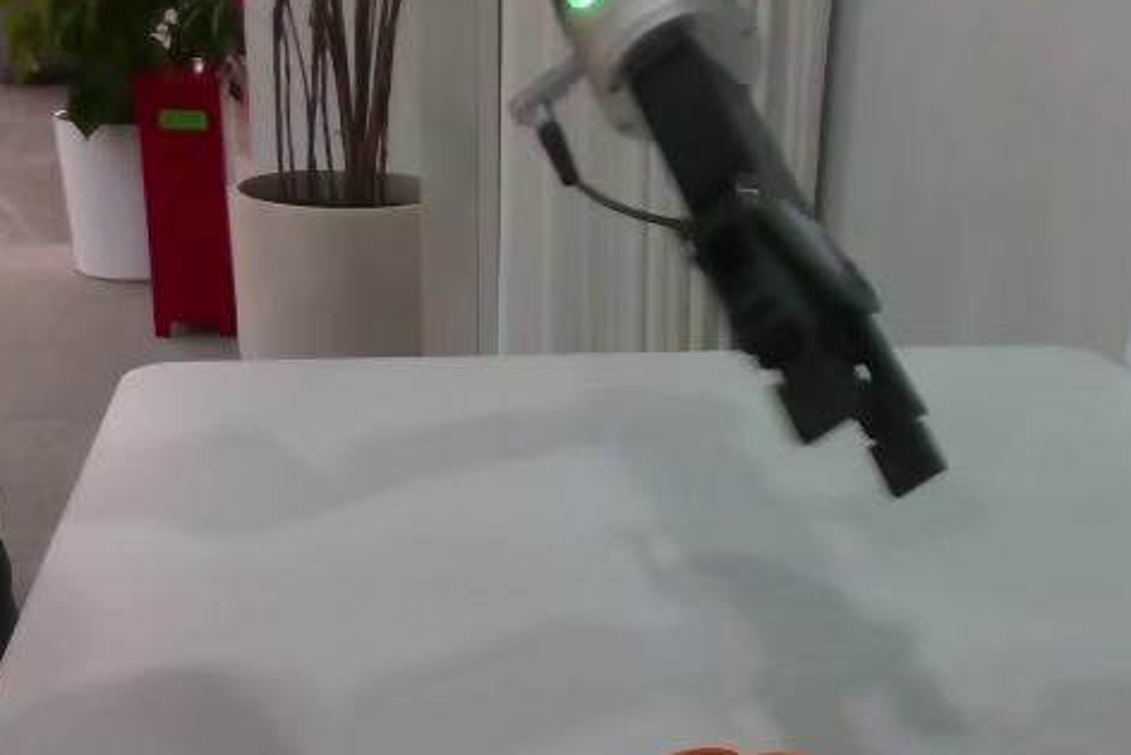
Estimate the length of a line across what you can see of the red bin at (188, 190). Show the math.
Real span ≈ 57.0 cm
Edges: (176, 70), (192, 328)
Span in the image = √((192 - 176)² + (328 - 70)²) = 258 px
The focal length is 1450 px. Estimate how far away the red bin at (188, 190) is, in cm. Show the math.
Depth = focal length · real span / span in the image = 1450 · 57.0 / 258 = 320.3 cm
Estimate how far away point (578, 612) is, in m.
0.591
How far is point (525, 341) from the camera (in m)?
1.881
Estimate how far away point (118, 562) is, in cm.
61.5
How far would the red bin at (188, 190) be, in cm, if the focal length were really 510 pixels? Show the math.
Depth = focal length · real span / span in the image = 510 · 57.0 / 258 = 112.7 cm
